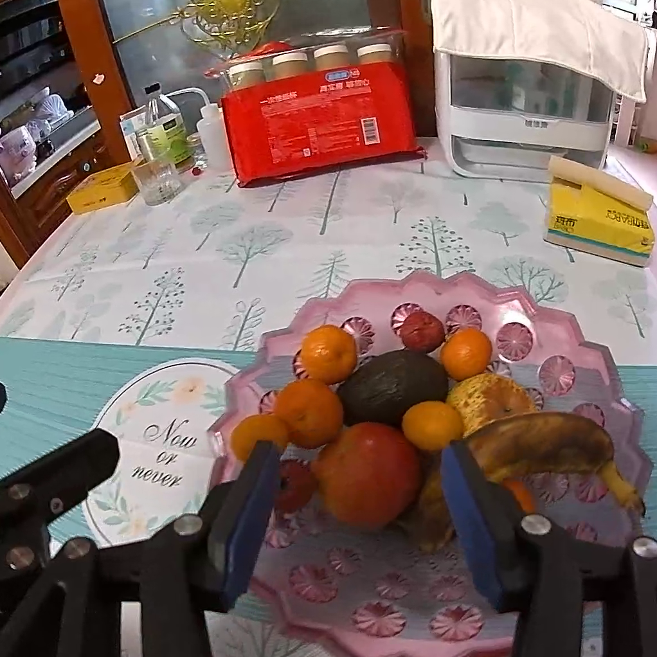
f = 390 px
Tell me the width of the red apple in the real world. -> 2.6 inches.
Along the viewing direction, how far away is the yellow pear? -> 9.3 inches.
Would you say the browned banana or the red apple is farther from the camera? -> The red apple.
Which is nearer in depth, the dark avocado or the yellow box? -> The dark avocado.
